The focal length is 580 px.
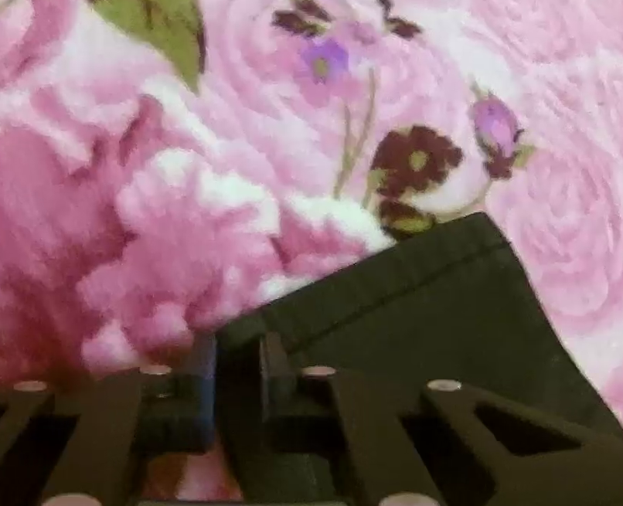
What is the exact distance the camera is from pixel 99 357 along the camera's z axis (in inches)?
6.01

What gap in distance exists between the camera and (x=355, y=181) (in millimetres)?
212

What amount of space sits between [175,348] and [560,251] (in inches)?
7.12

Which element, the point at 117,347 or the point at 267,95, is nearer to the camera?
the point at 117,347

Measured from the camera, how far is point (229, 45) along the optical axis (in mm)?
207

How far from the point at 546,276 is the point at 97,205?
7.41 inches

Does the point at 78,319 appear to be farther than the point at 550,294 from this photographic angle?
No

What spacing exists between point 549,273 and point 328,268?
0.11 m

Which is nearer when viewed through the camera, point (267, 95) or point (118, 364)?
point (118, 364)

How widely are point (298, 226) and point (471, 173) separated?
3.57 inches

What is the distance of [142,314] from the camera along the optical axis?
0.532 ft

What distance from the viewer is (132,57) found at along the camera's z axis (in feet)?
0.61

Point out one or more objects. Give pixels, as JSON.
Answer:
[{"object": "leg hem", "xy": [416, 307]}]

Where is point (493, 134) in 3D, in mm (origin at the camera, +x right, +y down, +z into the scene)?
(87, -54, 257)

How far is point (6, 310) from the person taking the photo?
0.476ft

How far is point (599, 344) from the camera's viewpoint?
0.24 meters

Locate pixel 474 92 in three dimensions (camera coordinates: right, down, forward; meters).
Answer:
(0.080, -0.075, 0.262)

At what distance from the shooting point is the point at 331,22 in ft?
0.77
